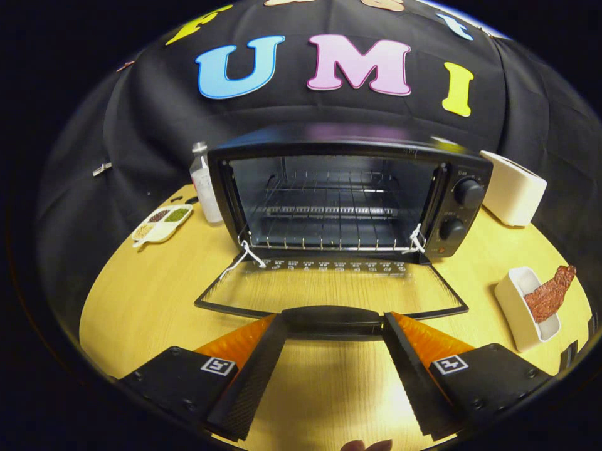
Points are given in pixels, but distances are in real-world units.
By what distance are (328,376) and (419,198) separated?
27.3 cm

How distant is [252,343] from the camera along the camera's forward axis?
98 millimetres

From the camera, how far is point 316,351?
18.4 cm

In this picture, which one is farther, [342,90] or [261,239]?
[342,90]

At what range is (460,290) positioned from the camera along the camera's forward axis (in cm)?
21.5

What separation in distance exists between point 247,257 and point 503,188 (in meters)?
0.59

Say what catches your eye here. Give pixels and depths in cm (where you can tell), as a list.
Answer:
- small white rectangular dish (519,310)
- toaster oven (346,195)
- door (327,286): 26.2 cm
- white divided tray (161,223): 44.2 cm
- clear bottle (205,187)
- table (132,306)

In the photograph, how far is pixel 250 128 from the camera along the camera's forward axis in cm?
60.6

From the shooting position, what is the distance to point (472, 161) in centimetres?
15.7

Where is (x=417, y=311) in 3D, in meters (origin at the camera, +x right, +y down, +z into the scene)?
(0.143, 0.125, 0.206)

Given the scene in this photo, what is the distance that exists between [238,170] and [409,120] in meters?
0.64

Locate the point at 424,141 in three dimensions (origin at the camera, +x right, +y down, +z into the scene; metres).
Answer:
(0.149, -0.125, 0.202)

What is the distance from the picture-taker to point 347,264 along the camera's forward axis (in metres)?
0.29

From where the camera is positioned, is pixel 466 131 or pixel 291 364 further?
pixel 466 131

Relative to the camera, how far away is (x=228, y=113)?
565 millimetres

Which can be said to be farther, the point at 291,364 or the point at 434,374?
the point at 291,364

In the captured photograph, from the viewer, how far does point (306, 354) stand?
0.18 meters
